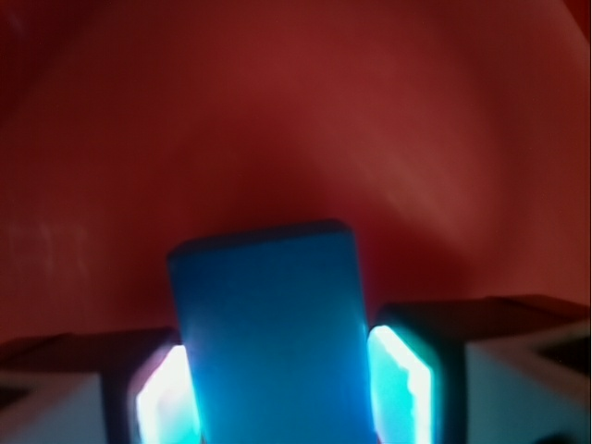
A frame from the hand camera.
I'd like to know the distance between point 157,202 and point 273,147. [inches] Leave out the unit. Answer: 1.3
distance from point 203,23 to point 71,180, in inches? Leave out the unit. Answer: 2.0
How much distance separates the camera from point 142,140, in inches? Leave out the unit. Answer: 2.9
Checking: how far is point 273,147 from my camera right now, in inches? Leave out the unit. Answer: 3.0
Find the depth of point 71,180. [inches] Leave out the unit. Answer: 3.0
